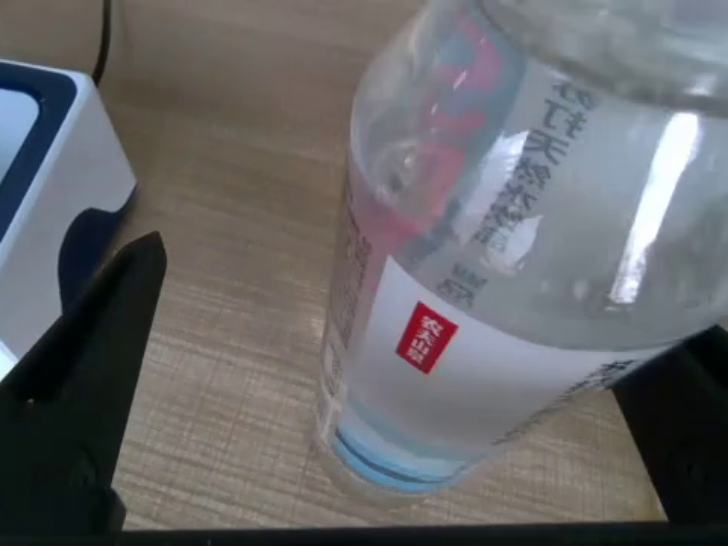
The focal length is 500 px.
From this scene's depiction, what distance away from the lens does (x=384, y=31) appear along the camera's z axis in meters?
0.313

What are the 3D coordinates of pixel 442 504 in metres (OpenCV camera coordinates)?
(0.028, 0.085, 0.184)

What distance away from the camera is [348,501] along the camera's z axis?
180 millimetres

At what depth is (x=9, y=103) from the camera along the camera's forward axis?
0.177 metres

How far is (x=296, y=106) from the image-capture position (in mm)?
266

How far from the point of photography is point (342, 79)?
28.2 cm

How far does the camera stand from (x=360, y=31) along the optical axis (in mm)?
306

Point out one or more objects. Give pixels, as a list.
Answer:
- water bottle (501, 258)

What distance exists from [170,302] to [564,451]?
16.9cm

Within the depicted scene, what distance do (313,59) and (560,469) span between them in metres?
0.243

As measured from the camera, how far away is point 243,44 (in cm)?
28.6

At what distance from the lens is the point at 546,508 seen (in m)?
0.186

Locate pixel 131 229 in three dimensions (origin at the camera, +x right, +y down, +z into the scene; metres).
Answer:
(-0.108, -0.020, 0.221)
